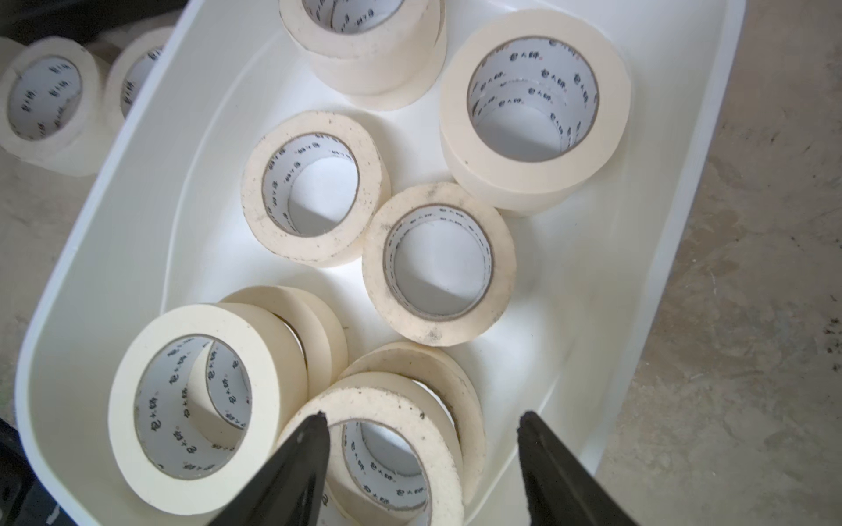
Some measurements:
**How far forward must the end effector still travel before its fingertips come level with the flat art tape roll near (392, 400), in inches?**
2.2 in.

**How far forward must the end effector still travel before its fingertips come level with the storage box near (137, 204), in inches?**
5.5 in.

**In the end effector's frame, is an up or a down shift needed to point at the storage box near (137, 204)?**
Up.

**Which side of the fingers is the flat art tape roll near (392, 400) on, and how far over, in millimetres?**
Left by 16 mm.

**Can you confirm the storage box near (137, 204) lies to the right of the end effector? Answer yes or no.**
No.

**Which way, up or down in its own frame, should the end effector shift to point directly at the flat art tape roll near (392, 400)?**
Down.

